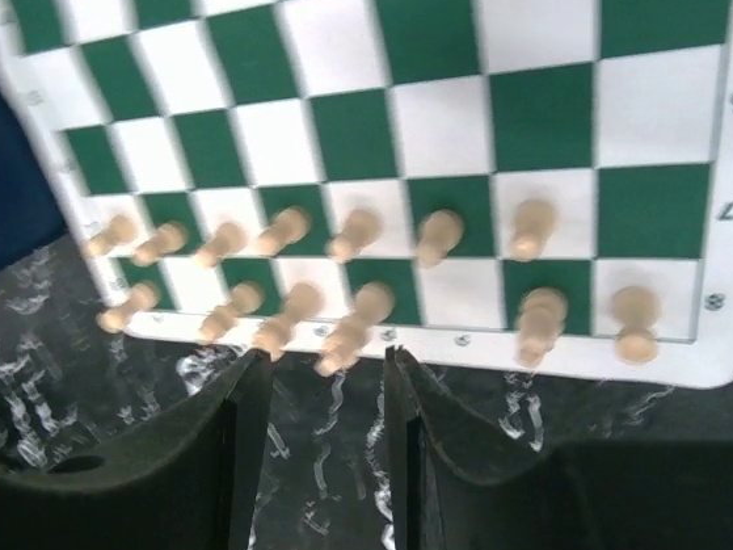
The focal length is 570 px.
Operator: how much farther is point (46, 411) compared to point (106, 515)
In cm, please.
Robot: roughly 40.8 cm
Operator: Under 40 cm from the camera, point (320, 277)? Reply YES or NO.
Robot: YES
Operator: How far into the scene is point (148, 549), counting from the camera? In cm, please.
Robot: roughly 6.1 cm
